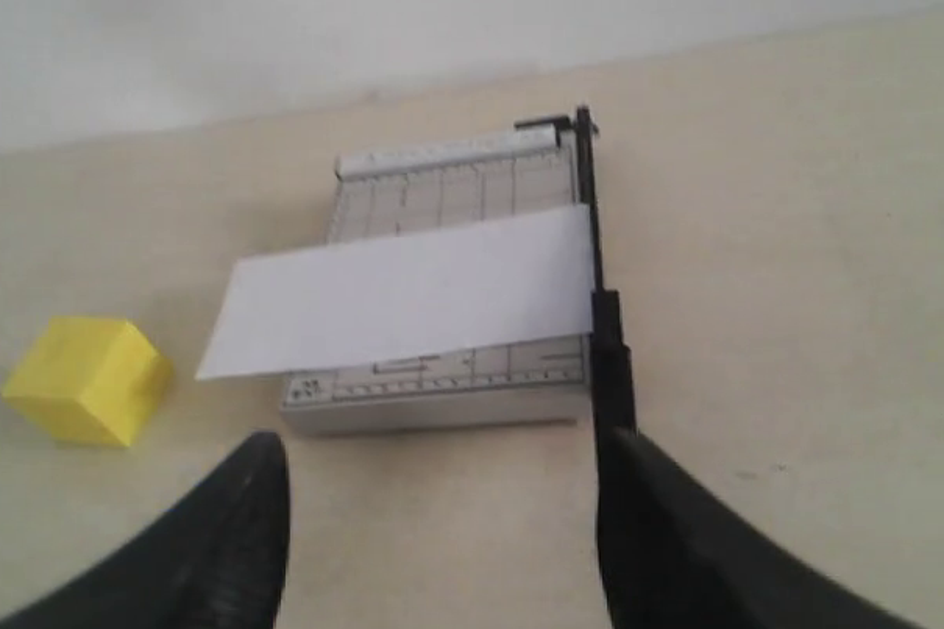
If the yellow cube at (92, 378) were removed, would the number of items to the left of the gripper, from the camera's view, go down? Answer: yes
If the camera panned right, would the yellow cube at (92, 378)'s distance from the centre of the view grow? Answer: yes
